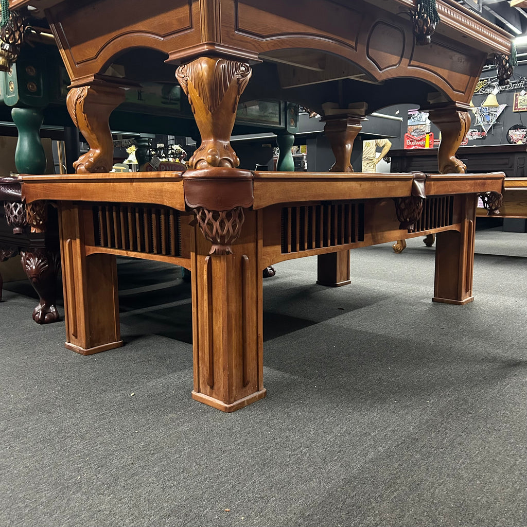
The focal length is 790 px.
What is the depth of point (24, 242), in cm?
364.0
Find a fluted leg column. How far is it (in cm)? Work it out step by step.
Pixel: (228, 319)
Edges: (225, 411), (246, 210)
Size in pixels = √((246 − 225)² + (411 − 210)²) = 202 px
Physical size ≈ 66.2 cm
Depth = focal length × physical size / size in pixels = 790 × 66.2 / 202 = 258.9 cm
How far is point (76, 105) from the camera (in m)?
2.955
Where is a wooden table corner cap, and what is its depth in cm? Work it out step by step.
Pixel: (218, 189)
Edges: (182, 188), (252, 189)
Size in pixels = √((252 − 182)² + (189 − 188)²) = 70 px
Physical size ≈ 21.0 cm
Depth = focal length × physical size / size in pixels = 790 × 21.0 / 70 = 237.0 cm
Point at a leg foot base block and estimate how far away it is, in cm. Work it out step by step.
Pixel: (232, 404)
Edges: (194, 400), (264, 396)
Size in pixels = √((264 − 194)² + (400 − 396)²) = 70 px
Physical size ≈ 23.2 cm
Depth = focal length × physical size / size in pixels = 790 × 23.2 / 70 = 261.8 cm
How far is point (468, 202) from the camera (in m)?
3.849
